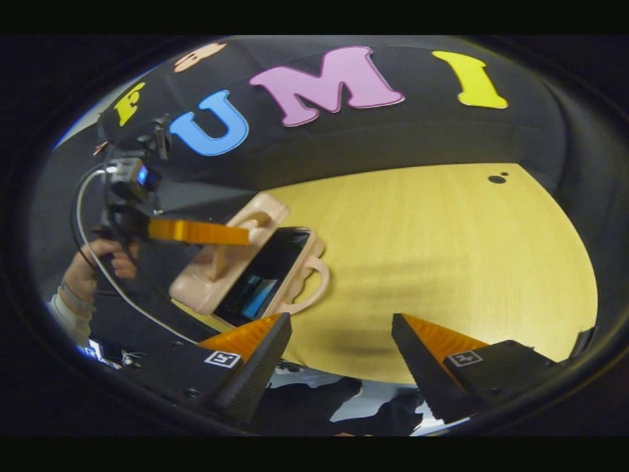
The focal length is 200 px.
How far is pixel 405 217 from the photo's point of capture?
45.3 cm

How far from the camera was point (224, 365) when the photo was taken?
60 mm

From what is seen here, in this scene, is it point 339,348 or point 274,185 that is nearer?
point 339,348

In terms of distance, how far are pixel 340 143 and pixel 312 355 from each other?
0.68 meters

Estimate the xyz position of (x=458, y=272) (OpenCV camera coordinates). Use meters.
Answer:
(0.265, 0.072, 0.289)

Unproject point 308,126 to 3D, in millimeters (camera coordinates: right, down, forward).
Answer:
(-32, -411, 554)

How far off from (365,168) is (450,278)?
541 millimetres

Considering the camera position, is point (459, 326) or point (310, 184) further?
point (310, 184)

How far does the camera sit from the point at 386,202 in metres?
0.52

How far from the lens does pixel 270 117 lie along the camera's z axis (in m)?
0.53

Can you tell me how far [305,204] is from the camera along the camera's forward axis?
69.7 centimetres

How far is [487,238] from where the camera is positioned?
0.30m

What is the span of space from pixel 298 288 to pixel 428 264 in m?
0.27

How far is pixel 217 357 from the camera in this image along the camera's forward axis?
6.6cm

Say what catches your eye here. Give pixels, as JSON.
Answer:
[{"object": "suitcase", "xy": [223, 275]}, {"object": "lid", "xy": [245, 221]}]

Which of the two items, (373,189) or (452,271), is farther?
(373,189)

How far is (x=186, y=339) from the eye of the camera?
347mm

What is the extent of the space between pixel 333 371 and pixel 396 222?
1.305 ft
